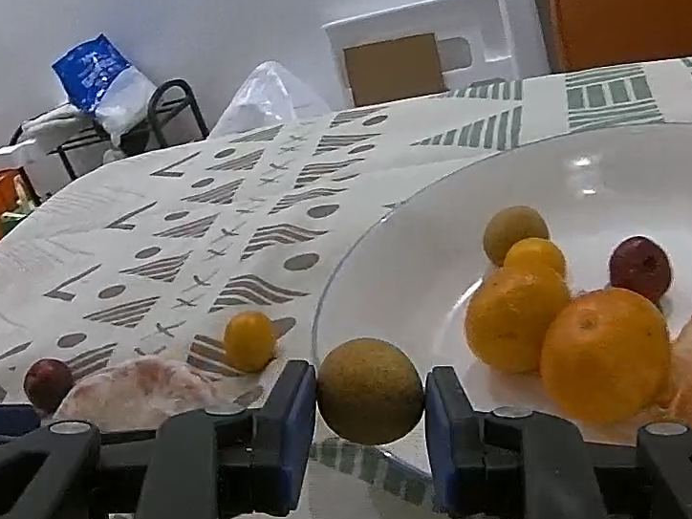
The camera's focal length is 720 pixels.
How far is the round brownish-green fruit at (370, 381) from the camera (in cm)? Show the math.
Actual size ≈ 2.0 cm
Edges: (368, 338), (373, 445)
Size in pixels = √((373 - 368)² + (445 - 338)²) = 107 px
Depth = focal length · actual size / size in pixels = 720 · 2.0 / 107 = 13.5 cm
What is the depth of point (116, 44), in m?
2.020
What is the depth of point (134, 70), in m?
1.996
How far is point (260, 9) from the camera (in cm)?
184.1
